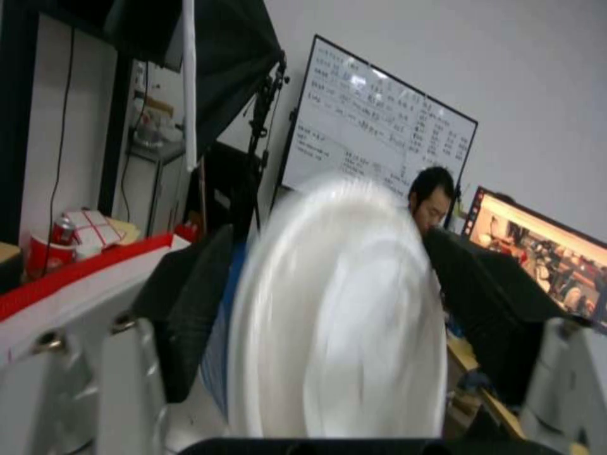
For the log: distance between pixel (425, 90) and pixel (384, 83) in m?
0.4 meters.
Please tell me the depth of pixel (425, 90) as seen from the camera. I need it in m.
2.4 meters.
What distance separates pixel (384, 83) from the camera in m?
2.3 meters.
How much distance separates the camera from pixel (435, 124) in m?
2.4 meters.
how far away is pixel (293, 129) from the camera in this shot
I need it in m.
2.3 meters.
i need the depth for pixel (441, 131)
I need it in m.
2.4 meters.
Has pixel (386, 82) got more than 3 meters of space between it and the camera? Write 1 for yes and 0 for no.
0
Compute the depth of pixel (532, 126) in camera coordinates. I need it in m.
2.6 meters.
